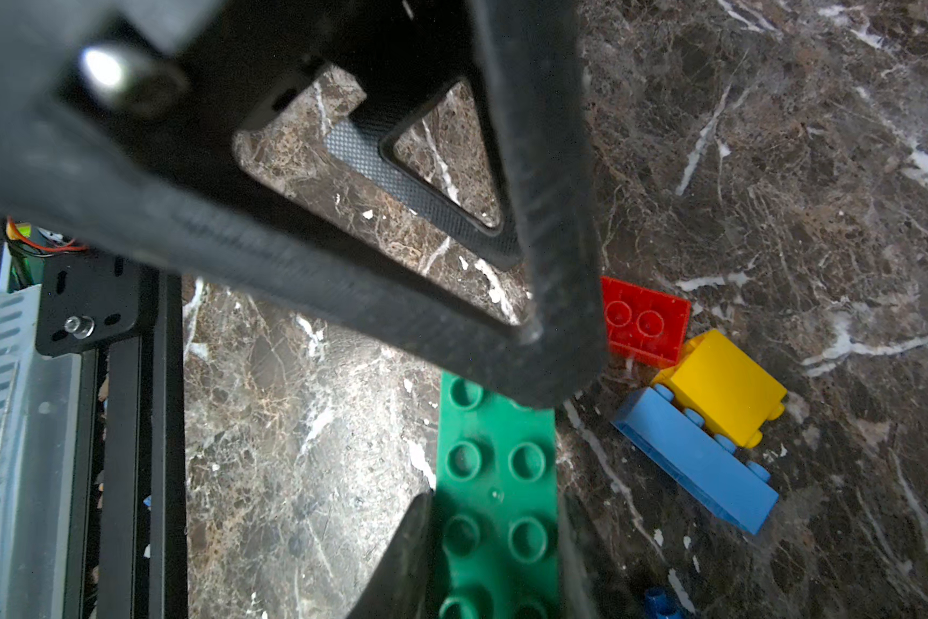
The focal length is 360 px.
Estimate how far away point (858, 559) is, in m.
0.167
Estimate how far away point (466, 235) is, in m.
0.132
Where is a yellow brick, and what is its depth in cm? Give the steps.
Pixel: (718, 382)
Opposite edges: (702, 415), (750, 358)
Apparent size = √((750 - 702)² + (415 - 358)²) = 75 px
Real size ≈ 3.3 cm
Distance from the camera = focal length · real size / apparent size = 360 · 3.3 / 75 = 15.8 cm
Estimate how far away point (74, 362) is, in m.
0.227
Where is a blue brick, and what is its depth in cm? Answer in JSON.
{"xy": [728, 485], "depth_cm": 15.2}
